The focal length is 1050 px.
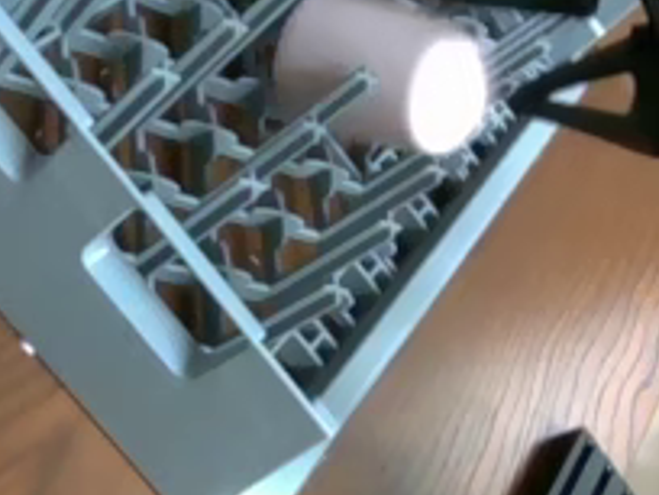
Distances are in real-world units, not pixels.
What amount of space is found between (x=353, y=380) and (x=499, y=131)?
0.864 feet

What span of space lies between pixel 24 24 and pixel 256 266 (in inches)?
6.48

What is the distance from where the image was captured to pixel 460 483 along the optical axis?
569 millimetres

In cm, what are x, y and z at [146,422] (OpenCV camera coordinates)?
(-7.4, 7.0, 41.6)

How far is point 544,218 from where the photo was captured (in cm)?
73.7

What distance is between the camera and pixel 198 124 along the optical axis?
51.0cm

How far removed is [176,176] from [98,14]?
0.278 feet

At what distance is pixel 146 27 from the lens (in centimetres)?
53.3

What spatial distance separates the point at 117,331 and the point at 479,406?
0.276 metres

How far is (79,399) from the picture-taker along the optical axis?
42.8cm

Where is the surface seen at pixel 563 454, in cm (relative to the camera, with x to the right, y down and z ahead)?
(13.7, 12.3, 62.5)

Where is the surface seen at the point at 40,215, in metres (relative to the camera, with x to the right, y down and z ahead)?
(-0.107, -0.012, 0.384)

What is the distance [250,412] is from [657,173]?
0.589 meters

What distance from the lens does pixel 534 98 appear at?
523mm

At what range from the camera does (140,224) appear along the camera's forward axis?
0.404 m

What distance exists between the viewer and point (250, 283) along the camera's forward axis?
19.46 inches

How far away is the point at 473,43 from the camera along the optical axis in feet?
1.618

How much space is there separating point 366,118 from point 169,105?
9.1cm
